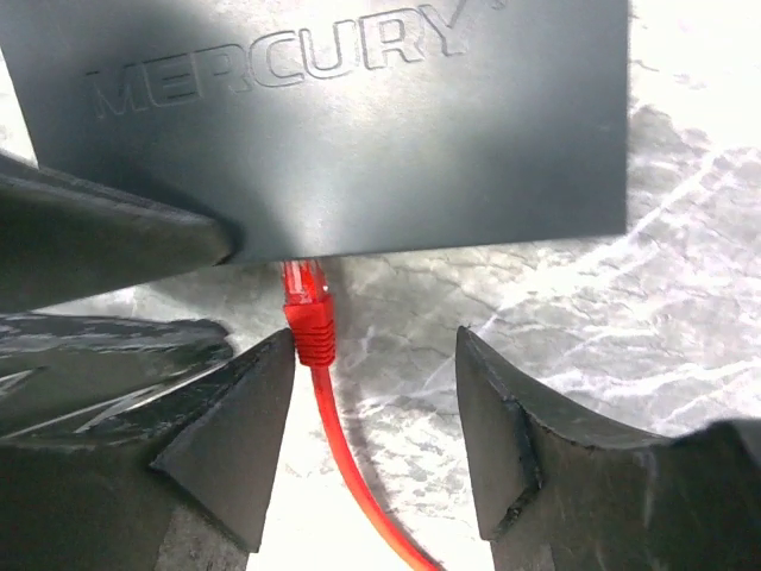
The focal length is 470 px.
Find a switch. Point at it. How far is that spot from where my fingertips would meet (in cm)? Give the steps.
Where the fingertips would meet: pixel (372, 341), depth ≈ 14.9 cm
Switch: pixel (357, 132), depth ≈ 11.4 cm
Forward = object depth − fingertip depth = 11.4 − 14.9 = -3.5 cm
Right of the fingertips ≈ -0.3 cm
Down from the fingertips ≈ -5.5 cm
Straight-line distance = √(forward² + right² + down²) = √((-3.5)² + (-0.3)² + (-5.5)²) = 6.5 cm
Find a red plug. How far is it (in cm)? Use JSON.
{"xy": [304, 297], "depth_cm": 14.0}
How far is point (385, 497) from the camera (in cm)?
17.6
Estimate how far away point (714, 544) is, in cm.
3.5
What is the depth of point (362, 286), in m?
0.153
